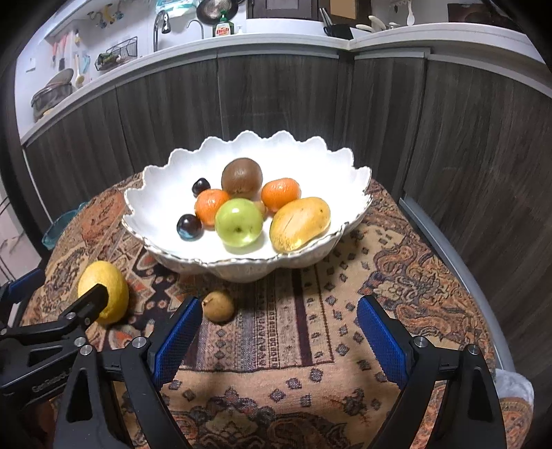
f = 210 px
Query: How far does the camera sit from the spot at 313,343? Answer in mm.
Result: 147 mm.
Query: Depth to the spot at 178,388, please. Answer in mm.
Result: 115 mm.
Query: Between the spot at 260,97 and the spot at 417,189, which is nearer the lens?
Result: The spot at 417,189.
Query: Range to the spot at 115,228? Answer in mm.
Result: 250 mm.
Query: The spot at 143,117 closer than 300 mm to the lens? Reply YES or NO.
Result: NO.
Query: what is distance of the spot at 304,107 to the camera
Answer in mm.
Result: 623 mm.
